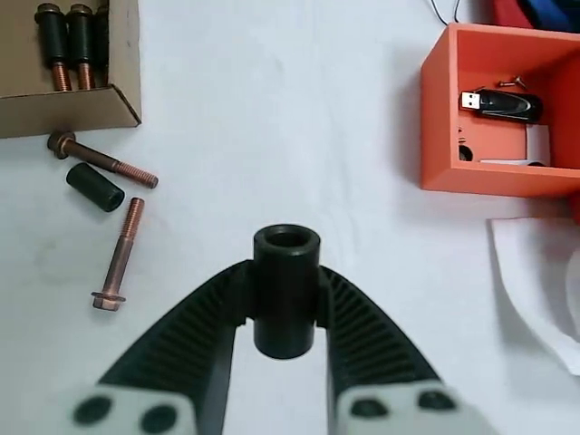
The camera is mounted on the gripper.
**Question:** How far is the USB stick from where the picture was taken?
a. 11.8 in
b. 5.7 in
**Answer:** a

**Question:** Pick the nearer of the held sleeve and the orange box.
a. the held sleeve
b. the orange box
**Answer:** a

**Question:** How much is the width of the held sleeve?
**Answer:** 0.8 in

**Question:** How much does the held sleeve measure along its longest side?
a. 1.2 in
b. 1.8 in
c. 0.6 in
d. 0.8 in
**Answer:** b

